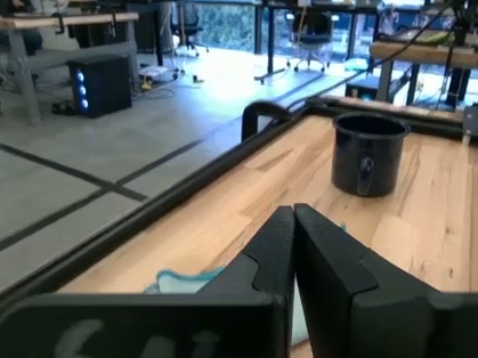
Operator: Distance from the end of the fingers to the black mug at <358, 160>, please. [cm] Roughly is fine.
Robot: 39 centimetres
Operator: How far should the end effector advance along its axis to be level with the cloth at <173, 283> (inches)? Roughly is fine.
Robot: 7 inches
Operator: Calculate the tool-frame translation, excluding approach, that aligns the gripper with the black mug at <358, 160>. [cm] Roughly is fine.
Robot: right by 12 centimetres, down by 11 centimetres
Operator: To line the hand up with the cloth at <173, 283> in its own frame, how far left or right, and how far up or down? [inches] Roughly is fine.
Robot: left by 3 inches, down by 6 inches
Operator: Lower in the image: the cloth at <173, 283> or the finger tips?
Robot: the cloth at <173, 283>
